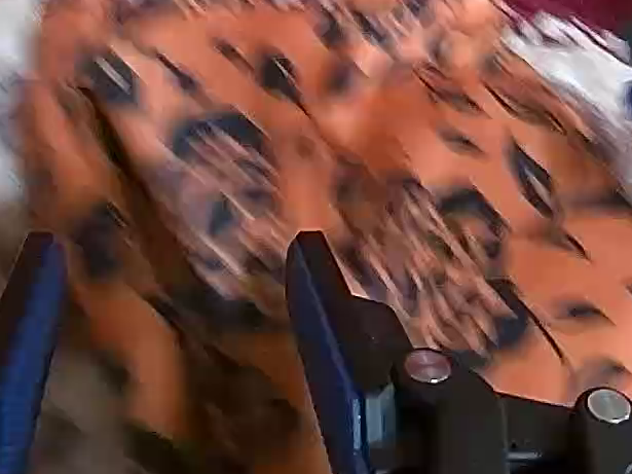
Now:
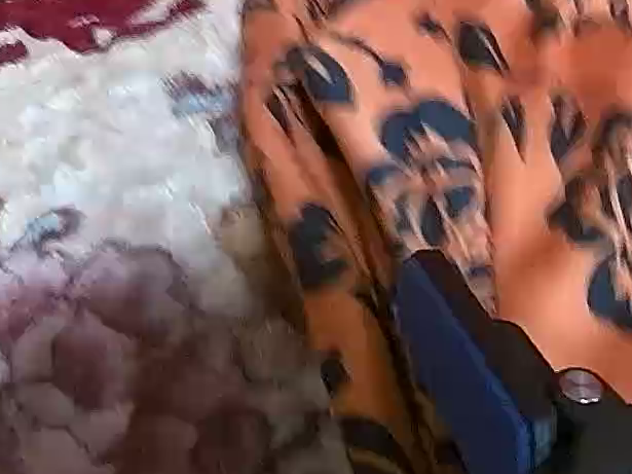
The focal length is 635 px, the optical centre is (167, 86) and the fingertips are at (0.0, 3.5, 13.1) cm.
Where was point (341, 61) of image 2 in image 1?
[137, 69]
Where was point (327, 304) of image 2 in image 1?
[113, 305]
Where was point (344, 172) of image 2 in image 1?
[131, 178]
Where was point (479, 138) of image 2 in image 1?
[275, 153]
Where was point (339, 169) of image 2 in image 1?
[126, 174]
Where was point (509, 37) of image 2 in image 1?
[304, 76]
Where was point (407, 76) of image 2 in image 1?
[203, 90]
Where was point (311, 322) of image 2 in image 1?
[94, 322]
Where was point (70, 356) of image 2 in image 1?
out of view
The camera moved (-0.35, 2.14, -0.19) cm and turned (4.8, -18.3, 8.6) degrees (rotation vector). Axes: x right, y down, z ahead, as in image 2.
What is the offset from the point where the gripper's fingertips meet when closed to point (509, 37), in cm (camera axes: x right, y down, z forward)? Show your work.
Match in image 1: (304, 76)
Lens distortion: too large to triangulate
Depth by eye ≈ 20.5 cm
Right of the camera ≈ 12.3 cm
Down from the camera ≈ -1.8 cm
From the fingertips = (right, down, depth) - fingertips = (12.3, -1.8, 20.5) - (0.0, 3.5, 13.1) = (12.3, -5.3, 7.4) cm
Between the fingers? no
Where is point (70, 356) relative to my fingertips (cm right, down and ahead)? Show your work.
Match in image 1: out of view, so can't triangulate
Depth by eye ≈ 19.8 cm
Right of the camera ≈ -3.3 cm
Down from the camera ≈ 9.1 cm
From the fingertips = (right, down, depth) - fingertips = (-3.3, 9.1, 19.8) - (0.0, 3.5, 13.1) = (-3.3, 5.6, 6.7) cm
Between the fingers? no
